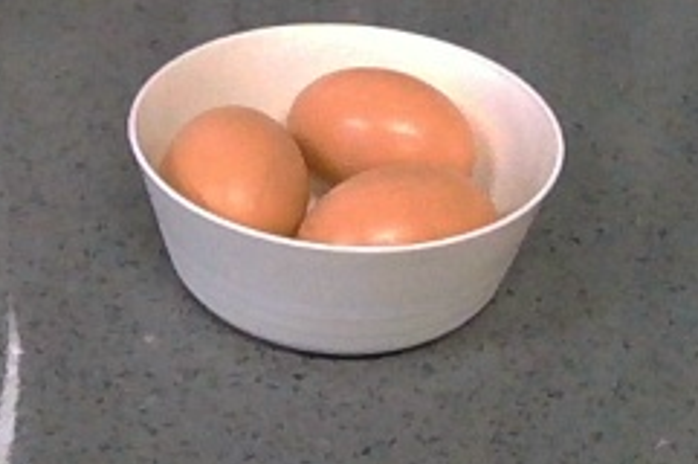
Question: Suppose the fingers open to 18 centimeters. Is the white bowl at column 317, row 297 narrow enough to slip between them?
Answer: Yep

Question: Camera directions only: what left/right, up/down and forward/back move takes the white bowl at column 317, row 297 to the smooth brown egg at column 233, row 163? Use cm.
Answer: Left: 2.0 centimeters, up: 3.2 centimeters, forward: 2.7 centimeters

